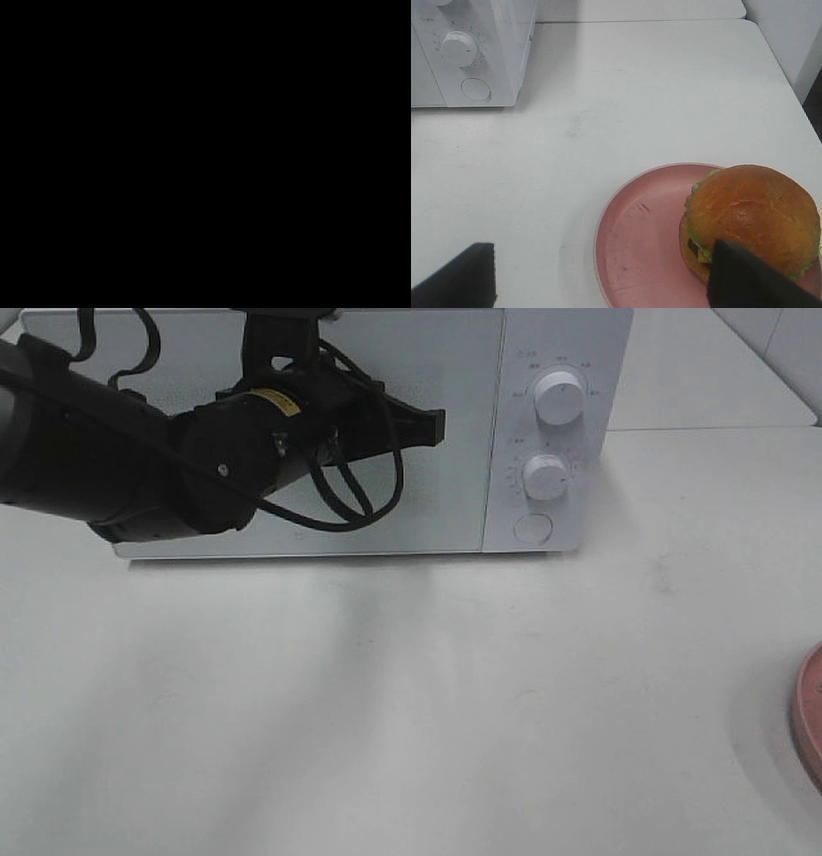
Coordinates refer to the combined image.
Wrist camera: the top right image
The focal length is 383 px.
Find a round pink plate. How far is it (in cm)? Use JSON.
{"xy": [640, 254], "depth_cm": 38.2}
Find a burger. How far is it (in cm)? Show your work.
Location: (756, 215)
Endpoints: (681, 225), (819, 220)
Size in pixels = √((819 - 681)² + (225 - 220)²) = 138 px
True size ≈ 11.7 cm
Depth = focal length · true size / size in pixels = 383 · 11.7 / 138 = 32.5 cm
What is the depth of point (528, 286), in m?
0.369
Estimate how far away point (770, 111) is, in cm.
52.7
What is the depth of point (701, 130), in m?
0.504
